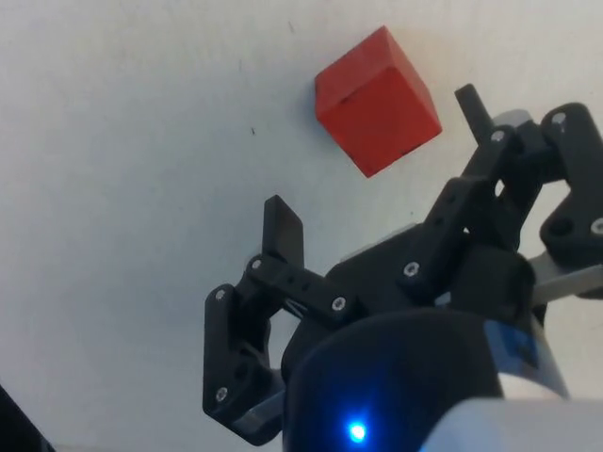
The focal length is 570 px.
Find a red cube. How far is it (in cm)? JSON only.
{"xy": [377, 102], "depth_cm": 29.4}
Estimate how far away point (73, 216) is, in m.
0.41
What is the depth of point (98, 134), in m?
0.37
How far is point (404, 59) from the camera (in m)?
0.32
